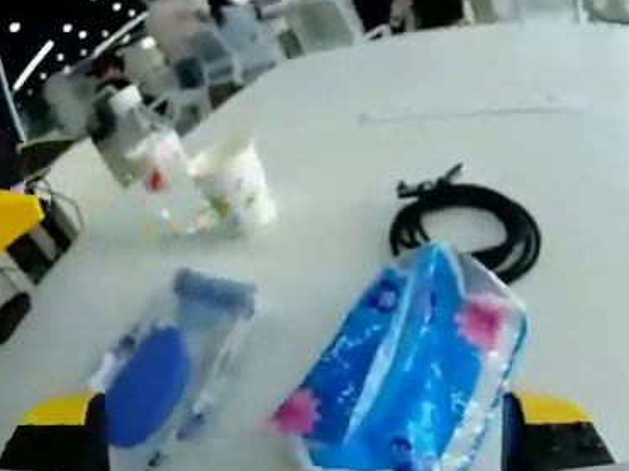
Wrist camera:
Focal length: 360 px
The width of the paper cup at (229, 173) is 5.5 cm.
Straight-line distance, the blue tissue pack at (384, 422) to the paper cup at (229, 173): 23.0 cm.
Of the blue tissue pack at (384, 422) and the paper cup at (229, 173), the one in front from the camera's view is the blue tissue pack.
